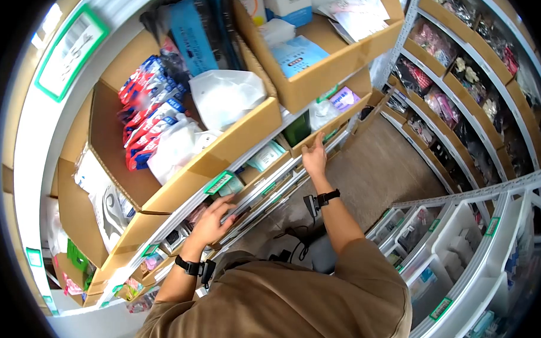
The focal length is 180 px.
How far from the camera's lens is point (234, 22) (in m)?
0.201

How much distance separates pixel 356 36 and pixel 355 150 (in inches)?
58.49

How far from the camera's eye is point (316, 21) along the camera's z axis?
39.7 cm

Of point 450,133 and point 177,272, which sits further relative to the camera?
point 450,133

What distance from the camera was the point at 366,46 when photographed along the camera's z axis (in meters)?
0.263

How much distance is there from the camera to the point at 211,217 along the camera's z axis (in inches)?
17.14

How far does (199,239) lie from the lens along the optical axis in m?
0.414

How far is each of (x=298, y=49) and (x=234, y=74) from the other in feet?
0.722

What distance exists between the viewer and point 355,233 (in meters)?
0.424

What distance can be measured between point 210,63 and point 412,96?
140.6 cm

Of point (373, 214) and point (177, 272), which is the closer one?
point (177, 272)

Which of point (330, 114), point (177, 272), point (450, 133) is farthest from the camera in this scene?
point (450, 133)

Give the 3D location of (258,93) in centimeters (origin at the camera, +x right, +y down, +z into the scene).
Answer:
(-1.8, -10.5, 23.9)

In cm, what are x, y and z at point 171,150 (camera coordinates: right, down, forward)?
(-17.2, -3.1, 28.4)

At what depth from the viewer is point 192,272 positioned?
1.256 feet

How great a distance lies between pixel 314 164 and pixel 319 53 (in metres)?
0.316

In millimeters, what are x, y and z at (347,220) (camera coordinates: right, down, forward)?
(204, 138, 443)

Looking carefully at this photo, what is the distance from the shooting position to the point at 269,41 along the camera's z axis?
36.8 centimetres

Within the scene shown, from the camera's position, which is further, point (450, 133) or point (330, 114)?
point (450, 133)

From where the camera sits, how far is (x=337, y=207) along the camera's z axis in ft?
1.550

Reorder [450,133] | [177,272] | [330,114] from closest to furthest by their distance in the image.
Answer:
1. [177,272]
2. [330,114]
3. [450,133]

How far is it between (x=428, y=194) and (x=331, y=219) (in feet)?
6.172

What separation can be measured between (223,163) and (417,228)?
3.766ft
